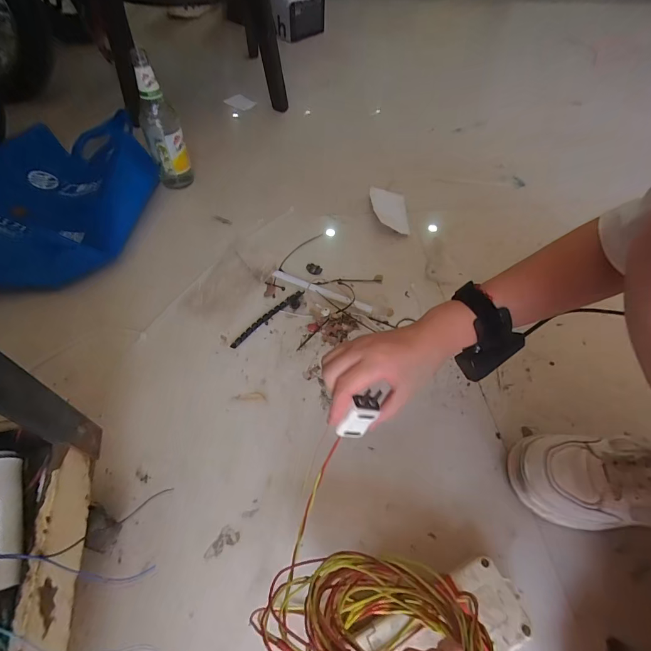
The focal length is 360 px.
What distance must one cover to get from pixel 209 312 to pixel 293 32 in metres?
1.112

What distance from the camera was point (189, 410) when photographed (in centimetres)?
49.3

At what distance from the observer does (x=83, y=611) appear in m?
0.363

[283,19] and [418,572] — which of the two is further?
[283,19]

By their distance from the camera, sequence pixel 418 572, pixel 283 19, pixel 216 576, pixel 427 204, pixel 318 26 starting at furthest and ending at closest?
pixel 318 26 → pixel 283 19 → pixel 427 204 → pixel 216 576 → pixel 418 572

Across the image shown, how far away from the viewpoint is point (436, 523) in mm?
428

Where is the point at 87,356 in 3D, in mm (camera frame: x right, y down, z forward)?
(-349, 45, 529)

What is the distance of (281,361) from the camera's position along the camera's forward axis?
542 millimetres

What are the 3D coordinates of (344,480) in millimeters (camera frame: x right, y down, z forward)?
(24, 193, 449)

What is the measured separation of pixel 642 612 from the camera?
388 mm

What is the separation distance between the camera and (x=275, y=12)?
1105mm

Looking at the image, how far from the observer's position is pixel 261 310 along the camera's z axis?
0.596 m

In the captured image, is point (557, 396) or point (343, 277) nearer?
point (557, 396)

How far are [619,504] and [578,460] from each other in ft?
0.170

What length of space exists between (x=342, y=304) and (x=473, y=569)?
38.6cm

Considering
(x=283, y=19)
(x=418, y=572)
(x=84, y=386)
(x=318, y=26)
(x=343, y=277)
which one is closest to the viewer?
(x=418, y=572)

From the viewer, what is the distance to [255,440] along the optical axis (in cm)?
47.0

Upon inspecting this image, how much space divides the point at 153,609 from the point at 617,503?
497 millimetres

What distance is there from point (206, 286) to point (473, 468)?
1.623 feet

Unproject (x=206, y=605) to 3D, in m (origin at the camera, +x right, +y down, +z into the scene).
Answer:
(-0.123, 0.291, 0.375)

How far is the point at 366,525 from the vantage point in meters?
0.421

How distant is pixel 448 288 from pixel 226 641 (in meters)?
0.563

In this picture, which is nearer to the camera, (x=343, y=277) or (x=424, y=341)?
(x=424, y=341)
